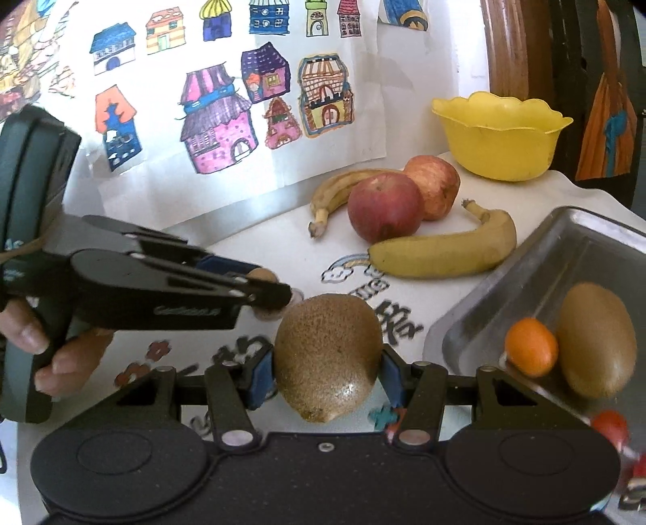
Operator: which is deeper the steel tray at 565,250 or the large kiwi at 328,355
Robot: steel tray
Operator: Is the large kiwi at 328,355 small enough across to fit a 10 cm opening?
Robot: Yes
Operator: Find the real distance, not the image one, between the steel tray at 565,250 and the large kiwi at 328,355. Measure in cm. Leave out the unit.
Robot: 25.8
